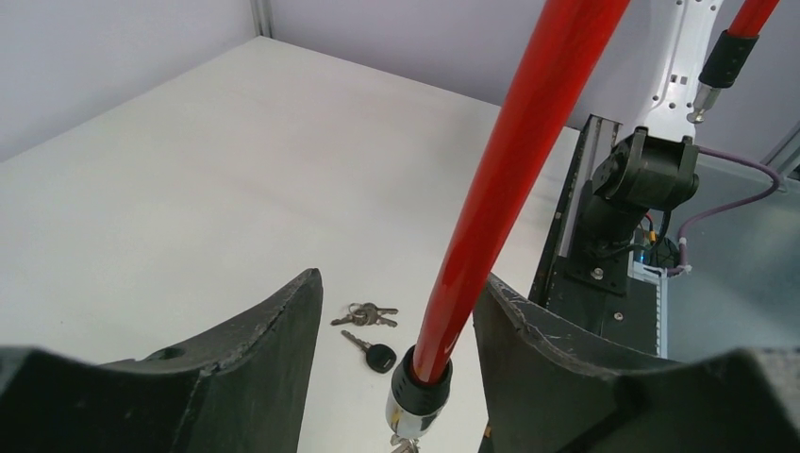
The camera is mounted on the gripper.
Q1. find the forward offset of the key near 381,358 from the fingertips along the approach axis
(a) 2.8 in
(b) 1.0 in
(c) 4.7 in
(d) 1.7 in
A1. (a) 2.8 in

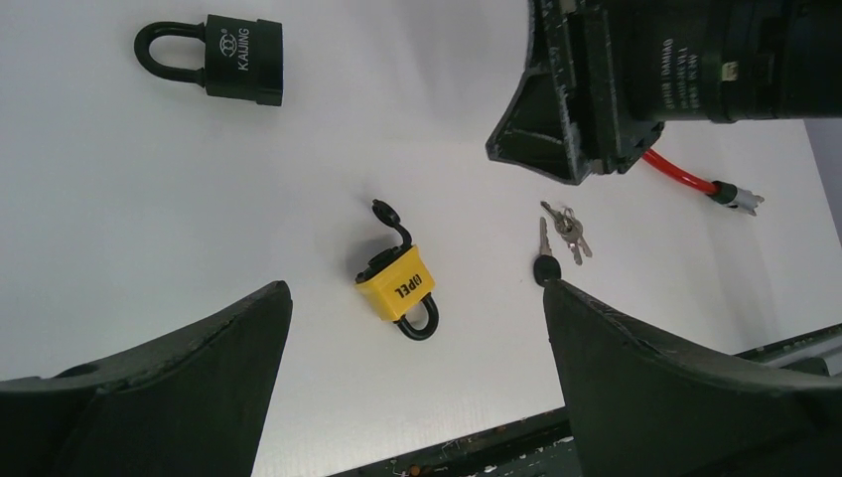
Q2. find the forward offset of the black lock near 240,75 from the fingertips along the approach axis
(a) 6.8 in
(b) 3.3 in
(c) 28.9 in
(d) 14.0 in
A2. (a) 6.8 in

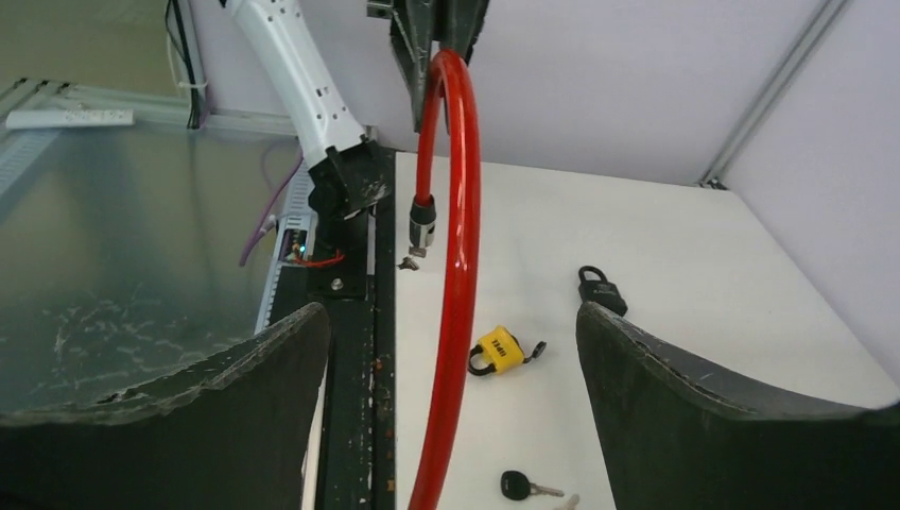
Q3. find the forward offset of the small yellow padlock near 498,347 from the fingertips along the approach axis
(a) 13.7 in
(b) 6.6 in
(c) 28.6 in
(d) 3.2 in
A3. (b) 6.6 in

